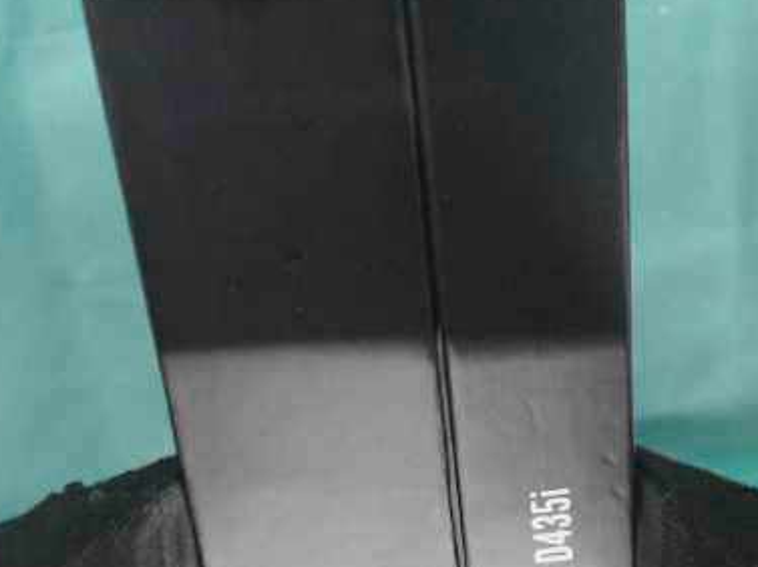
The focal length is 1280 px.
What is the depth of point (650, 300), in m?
0.514
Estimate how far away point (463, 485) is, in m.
0.152
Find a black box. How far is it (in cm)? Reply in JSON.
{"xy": [372, 145], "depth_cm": 13.4}
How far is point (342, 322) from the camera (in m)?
0.143
